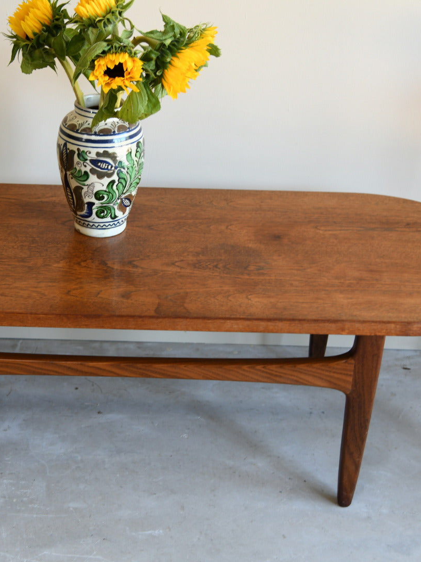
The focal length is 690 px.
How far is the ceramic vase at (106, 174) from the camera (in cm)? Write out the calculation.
Endpoints: (95, 93), (95, 236)
True size ≈ 30.2 cm
Size in pixels = 236 - 93 = 143 px
Depth = focal length · true size / size in pixels = 690 · 30.2 / 143 = 145.7 cm
